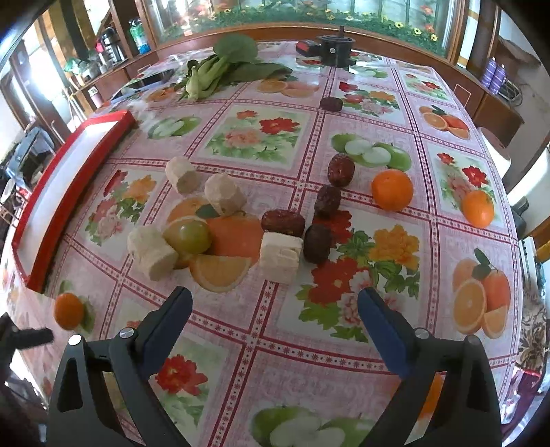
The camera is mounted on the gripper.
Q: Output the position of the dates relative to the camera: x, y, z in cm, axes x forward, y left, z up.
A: (13.2, -2.8, -0.9)
